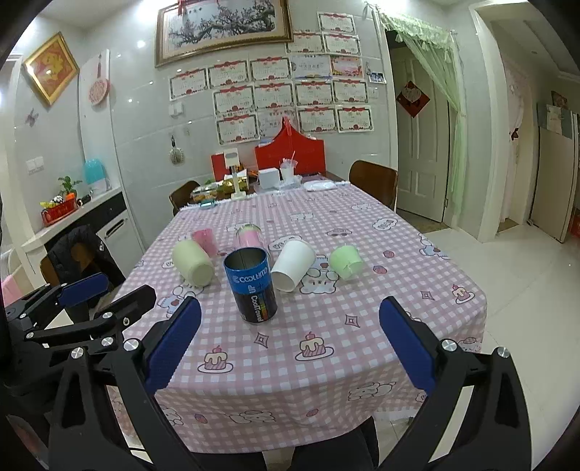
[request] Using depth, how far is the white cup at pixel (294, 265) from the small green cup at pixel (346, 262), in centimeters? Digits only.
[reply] 9.7
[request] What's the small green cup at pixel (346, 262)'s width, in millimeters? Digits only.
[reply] 57
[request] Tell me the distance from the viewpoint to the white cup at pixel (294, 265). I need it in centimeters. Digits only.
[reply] 40.8
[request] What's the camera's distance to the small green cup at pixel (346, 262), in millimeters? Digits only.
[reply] 399
